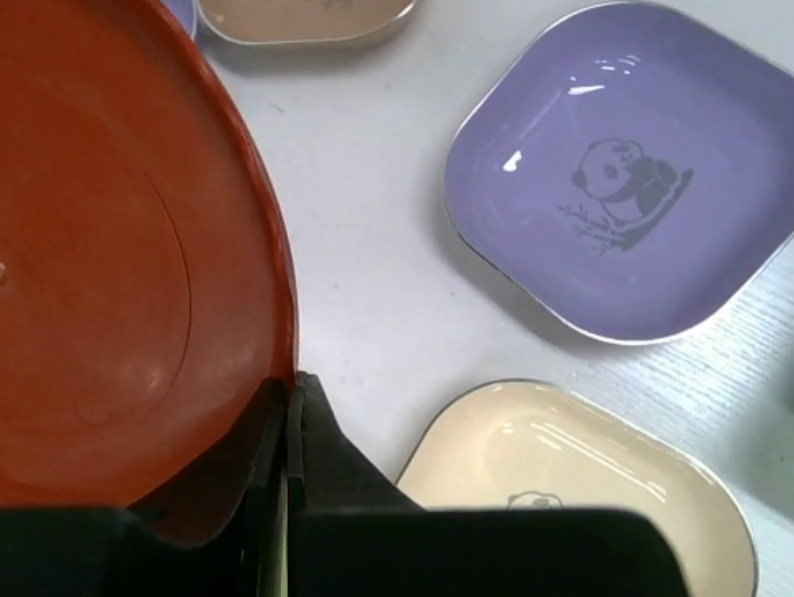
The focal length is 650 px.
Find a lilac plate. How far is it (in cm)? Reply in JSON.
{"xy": [642, 162], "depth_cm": 31.5}
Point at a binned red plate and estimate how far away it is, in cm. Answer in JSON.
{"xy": [43, 298], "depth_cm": 15.8}
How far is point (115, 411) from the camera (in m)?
0.162
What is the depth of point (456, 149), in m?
0.313
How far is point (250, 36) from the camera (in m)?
0.383
